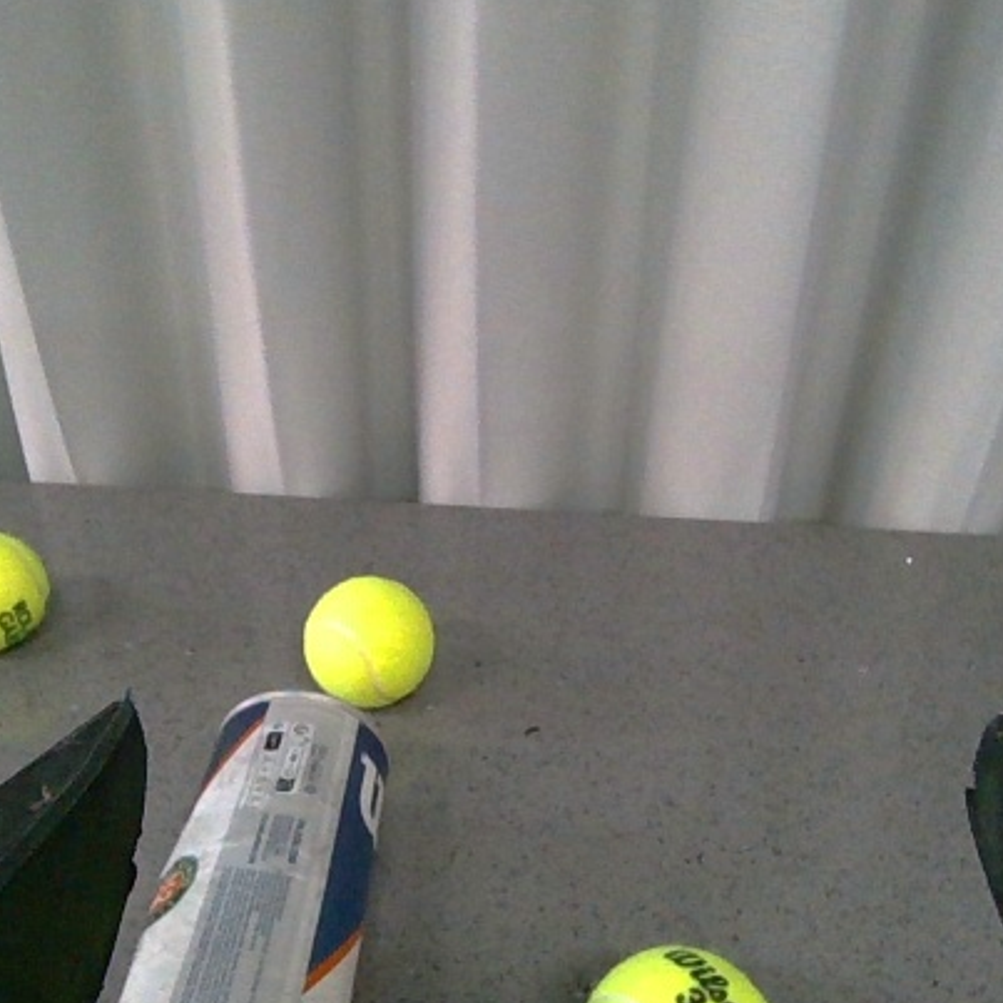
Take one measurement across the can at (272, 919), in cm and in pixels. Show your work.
Physical span ≈ 7.4 cm
Edge pixels: (161, 882), (357, 948)
Apparent span = √((357 − 161)² + (948 − 882)²) = 207 px
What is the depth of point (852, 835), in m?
0.453
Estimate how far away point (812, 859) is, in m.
0.441
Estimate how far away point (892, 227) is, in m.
0.635
